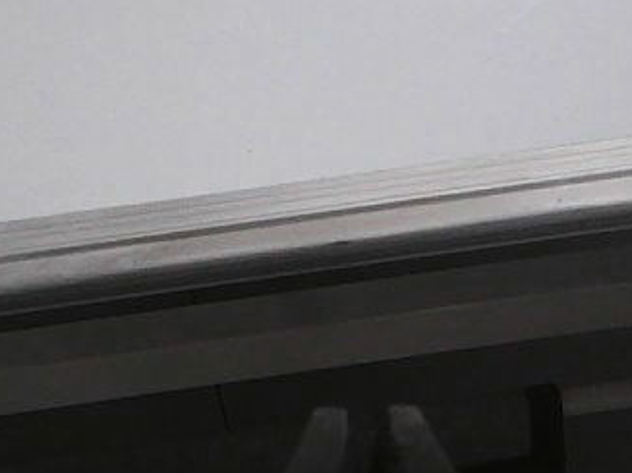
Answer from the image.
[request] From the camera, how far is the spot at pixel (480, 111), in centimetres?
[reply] 24.1 cm from the camera.
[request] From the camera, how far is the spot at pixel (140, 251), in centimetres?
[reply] Roughly 23.8 cm from the viewpoint.
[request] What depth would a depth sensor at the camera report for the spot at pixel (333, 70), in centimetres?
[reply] Maybe 24.6 cm.
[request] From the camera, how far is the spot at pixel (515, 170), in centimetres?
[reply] The camera is 23.7 cm from the spot at pixel (515, 170).
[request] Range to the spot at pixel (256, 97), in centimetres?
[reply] Estimated at 24.6 cm.
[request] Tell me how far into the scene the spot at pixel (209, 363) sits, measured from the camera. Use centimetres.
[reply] Maybe 26.6 cm.
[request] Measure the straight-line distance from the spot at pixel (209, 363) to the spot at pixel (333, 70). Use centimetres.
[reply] About 8.8 cm.
